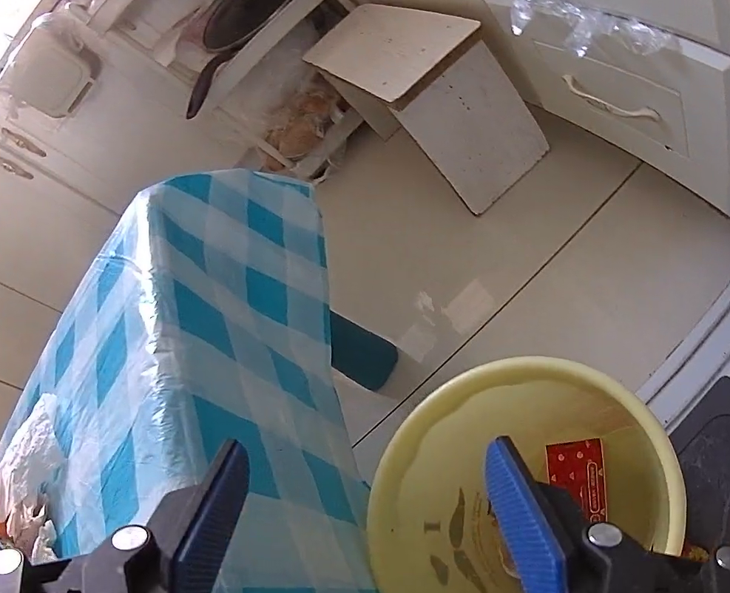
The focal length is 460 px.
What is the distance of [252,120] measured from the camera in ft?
2.878

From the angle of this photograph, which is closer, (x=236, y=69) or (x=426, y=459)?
(x=426, y=459)

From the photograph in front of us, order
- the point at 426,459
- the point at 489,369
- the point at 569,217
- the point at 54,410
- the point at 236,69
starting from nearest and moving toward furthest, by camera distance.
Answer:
the point at 489,369 → the point at 426,459 → the point at 54,410 → the point at 569,217 → the point at 236,69

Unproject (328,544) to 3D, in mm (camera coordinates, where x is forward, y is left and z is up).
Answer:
(250, 23, -152)

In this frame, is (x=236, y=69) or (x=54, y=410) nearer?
(x=54, y=410)

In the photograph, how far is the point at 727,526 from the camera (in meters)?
0.311

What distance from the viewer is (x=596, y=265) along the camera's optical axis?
1.788 ft

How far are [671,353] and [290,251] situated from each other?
0.473 metres

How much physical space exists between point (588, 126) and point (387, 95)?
26.5cm

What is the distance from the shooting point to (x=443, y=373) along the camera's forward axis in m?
0.619

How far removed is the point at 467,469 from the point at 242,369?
0.204 metres

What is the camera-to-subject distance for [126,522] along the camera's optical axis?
0.652ft

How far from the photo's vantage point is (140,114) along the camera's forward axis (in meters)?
0.937

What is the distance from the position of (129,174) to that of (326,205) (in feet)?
1.729

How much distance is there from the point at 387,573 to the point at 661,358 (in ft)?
1.291

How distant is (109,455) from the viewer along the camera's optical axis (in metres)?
0.242

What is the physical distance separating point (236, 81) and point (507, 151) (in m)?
0.516

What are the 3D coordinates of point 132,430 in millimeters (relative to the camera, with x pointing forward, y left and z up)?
(229, 134, -75)

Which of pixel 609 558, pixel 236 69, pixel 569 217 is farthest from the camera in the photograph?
pixel 236 69

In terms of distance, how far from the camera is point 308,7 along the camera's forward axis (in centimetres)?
75.5

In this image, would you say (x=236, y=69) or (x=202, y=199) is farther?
(x=236, y=69)

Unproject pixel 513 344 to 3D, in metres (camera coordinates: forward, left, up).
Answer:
(0.575, -0.196, -0.062)

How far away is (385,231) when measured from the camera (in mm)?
809
